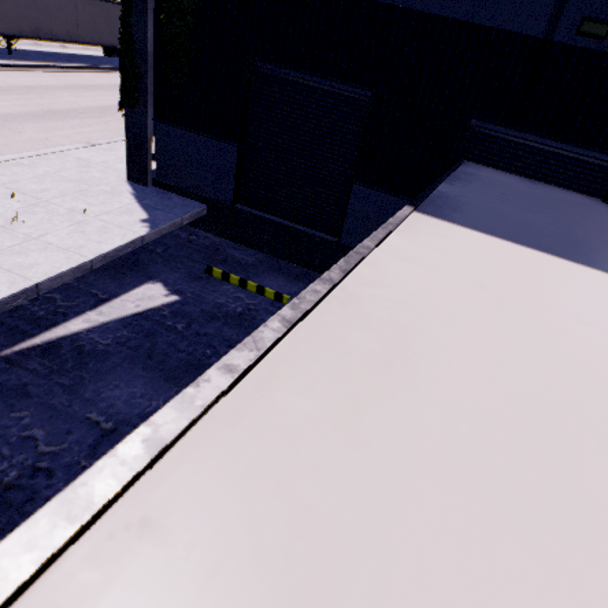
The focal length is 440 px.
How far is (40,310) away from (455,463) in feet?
28.9

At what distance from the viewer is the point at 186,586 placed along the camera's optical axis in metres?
0.56

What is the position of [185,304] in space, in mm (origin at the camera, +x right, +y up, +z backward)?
(-2405, 1, -9276)

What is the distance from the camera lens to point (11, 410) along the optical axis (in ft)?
20.1

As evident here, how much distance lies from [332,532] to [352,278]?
39.9 inches

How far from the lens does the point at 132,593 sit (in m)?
0.54

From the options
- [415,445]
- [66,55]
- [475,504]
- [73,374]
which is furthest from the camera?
[66,55]

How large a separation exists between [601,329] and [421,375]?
41.9 inches

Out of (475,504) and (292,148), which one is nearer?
(475,504)

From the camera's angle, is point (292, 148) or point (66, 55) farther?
point (66, 55)

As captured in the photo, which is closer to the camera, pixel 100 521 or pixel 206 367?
pixel 100 521

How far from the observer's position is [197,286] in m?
10.0

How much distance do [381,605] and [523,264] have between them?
211 cm

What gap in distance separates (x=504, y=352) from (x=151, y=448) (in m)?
1.04

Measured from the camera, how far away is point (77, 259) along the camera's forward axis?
8351 mm

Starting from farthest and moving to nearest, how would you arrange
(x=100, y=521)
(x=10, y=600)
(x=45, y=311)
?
1. (x=45, y=311)
2. (x=100, y=521)
3. (x=10, y=600)

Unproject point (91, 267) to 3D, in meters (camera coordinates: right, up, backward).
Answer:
(-3.95, 0.70, -8.53)

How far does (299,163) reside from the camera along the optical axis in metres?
10.5

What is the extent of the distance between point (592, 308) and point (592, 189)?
8.04 metres

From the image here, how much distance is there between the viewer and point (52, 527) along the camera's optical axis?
1.86 ft

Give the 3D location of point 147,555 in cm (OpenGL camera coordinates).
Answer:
(-20, -32, -58)

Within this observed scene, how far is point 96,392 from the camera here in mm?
6670

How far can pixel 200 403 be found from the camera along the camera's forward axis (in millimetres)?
809
